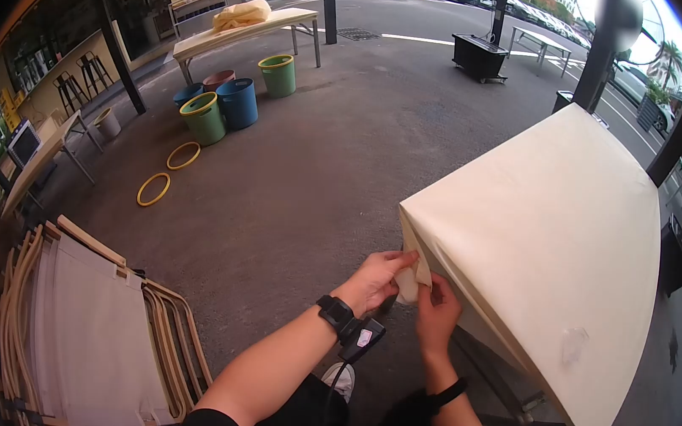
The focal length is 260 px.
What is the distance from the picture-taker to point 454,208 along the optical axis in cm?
39.0

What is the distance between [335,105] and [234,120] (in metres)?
0.680

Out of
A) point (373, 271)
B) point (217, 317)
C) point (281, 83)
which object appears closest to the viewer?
point (373, 271)

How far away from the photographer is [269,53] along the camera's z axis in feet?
8.588

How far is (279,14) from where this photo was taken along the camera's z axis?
1.701 metres

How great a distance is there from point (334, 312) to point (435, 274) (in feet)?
0.557

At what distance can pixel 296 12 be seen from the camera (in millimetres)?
1754

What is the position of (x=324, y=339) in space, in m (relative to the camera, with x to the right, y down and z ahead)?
(-0.021, 0.161, 0.303)

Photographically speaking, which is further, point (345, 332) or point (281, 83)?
point (281, 83)

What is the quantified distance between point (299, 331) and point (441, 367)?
218 millimetres

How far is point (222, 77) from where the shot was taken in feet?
5.188

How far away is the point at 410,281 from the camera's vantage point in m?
0.410

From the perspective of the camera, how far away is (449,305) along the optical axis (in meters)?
0.354

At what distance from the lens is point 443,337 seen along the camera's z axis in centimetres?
33.3

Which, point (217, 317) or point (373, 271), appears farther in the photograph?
point (217, 317)

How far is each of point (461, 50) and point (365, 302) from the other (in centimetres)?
266.3

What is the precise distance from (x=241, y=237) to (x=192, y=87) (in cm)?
136.3

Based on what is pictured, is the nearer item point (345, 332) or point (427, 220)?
point (345, 332)

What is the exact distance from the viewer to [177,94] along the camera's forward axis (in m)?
1.490

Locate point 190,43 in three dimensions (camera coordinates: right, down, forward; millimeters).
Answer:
(-1236, -1432, 1533)

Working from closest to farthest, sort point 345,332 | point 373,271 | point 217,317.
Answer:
1. point 345,332
2. point 373,271
3. point 217,317

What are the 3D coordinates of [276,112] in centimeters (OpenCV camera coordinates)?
(-44.4, -70.9, 168.5)

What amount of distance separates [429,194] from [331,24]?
10.231 feet
